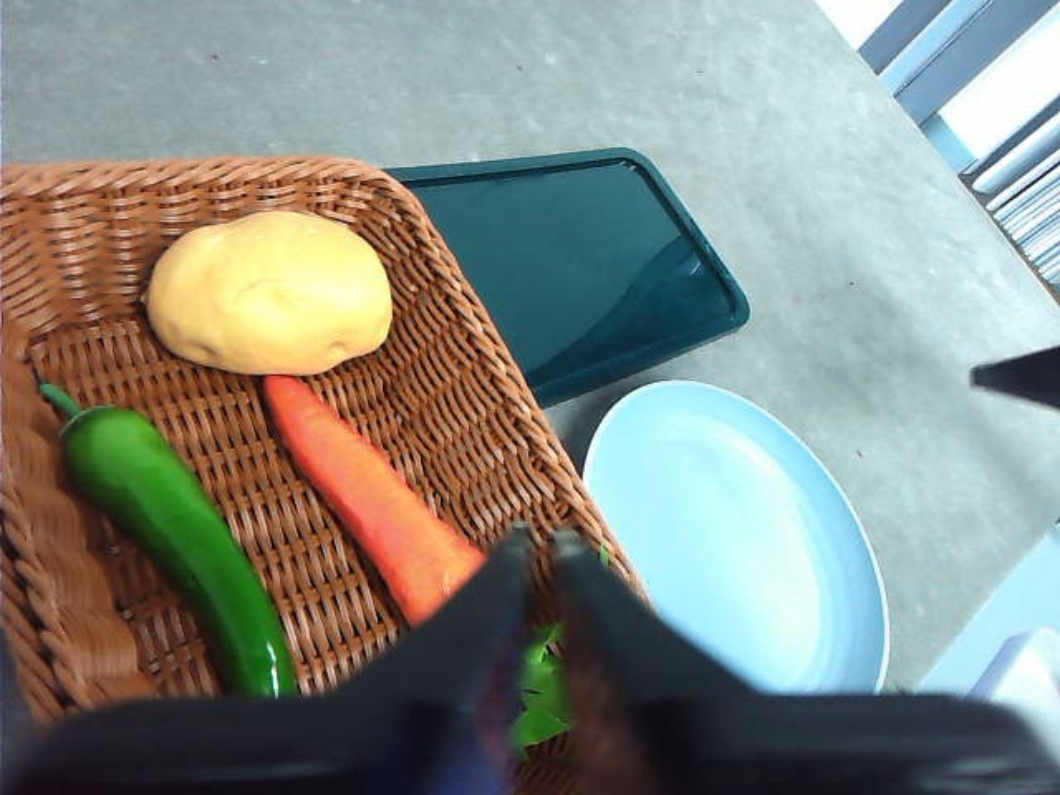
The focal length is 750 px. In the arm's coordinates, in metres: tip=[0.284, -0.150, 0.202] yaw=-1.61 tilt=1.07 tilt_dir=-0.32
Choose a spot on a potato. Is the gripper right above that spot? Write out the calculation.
Potato: at (267, 292)
Going straight down, the gripper lands at: (306, 762)
Offset right in the picture ≈ -0.057 m
Offset up in the picture ≈ 0.141 m
Picture right, in the arm's axes = (cos(yaw), sin(yaw)) = (cos(-1.61), sin(-1.61)) = (-0.039, -0.999)
Picture up, in the arm's axes = (-sin(yaw), cos(yaw)) = (0.999, -0.039)
Move = offset right * picture right + offset up * picture up = -0.057 * (-0.039, -0.999) + 0.141 * (0.999, -0.039) = (0.143, 0.051) m
Goal = tip + move = (0.284, -0.150) + (0.143, 0.051) = (0.427, -0.099) m
Distance to move = sqrt(0.143^2 + 0.051^2) = 0.152 m
Lined up (within 0.02 m)? 0.152 >= 0.02, so no
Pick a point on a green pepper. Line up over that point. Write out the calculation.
Green pepper: at (168, 512)
Going straight down, the gripper lands at: (306, 762)
Offset right in the picture ≈ -0.066 m
Offset up in the picture ≈ 0.061 m
Picture right, in the arm's axes = (cos(yaw), sin(yaw)) = (cos(-1.61), sin(-1.61)) = (-0.039, -0.999)
Picture up, in the arm's axes = (-sin(yaw), cos(yaw)) = (0.999, -0.039)
Move = offset right * picture right + offset up * picture up = -0.066 * (-0.039, -0.999) + 0.061 * (0.999, -0.039) = (0.064, 0.064) m
Goal = tip + move = (0.284, -0.150) + (0.064, 0.064) = (0.348, -0.086) m
Distance to move = sqrt(0.064^2 + 0.064^2) = 0.091 m
Lined up to begin with (within 0.02 m)? 0.091 >= 0.02, so no
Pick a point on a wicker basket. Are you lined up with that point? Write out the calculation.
Wicker basket: at (451, 375)
Going straight down, the gripper lands at: (306, 762)
Offset right in the picture ≈ 0.026 m
Offset up in the picture ≈ 0.152 m
Picture right, in the arm's axes = (cos(yaw), sin(yaw)) = (cos(-1.61), sin(-1.61)) = (-0.039, -0.999)
Picture up, in the arm's axes = (-sin(yaw), cos(yaw)) = (0.999, -0.039)
Move = offset right * picture right + offset up * picture up = 0.026 * (-0.039, -0.999) + 0.152 * (0.999, -0.039) = (0.151, -0.032) m
Goal = tip + move = (0.284, -0.150) + (0.151, -0.032) = (0.435, -0.182) m
Distance to move = sqrt(0.151^2 + (-0.032)^2) = 0.154 m
Lined up (within 0.02 m)? 0.154 >= 0.02, so no
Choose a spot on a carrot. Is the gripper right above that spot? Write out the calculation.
Carrot: at (375, 489)
Going straight down, the gripper lands at: (306, 762)
Offset right in the picture ≈ 0.000 m
Offset up in the picture ≈ 0.087 m
Picture right, in the arm's axes = (cos(yaw), sin(yaw)) = (cos(-1.61), sin(-1.61)) = (-0.039, -0.999)
Picture up, in the arm's axes = (-sin(yaw), cos(yaw)) = (0.999, -0.039)
Move = offset right * picture right + offset up * picture up = 0.000 * (-0.039, -0.999) + 0.087 * (0.999, -0.039) = (0.087, -0.003) m
Goal = tip + move = (0.284, -0.150) + (0.087, -0.003) = (0.371, -0.153) m
Distance to move = sqrt(0.087^2 + (-0.003)^2) = 0.087 m
Lined up (within 0.02 m)? 0.087 >= 0.02, so no
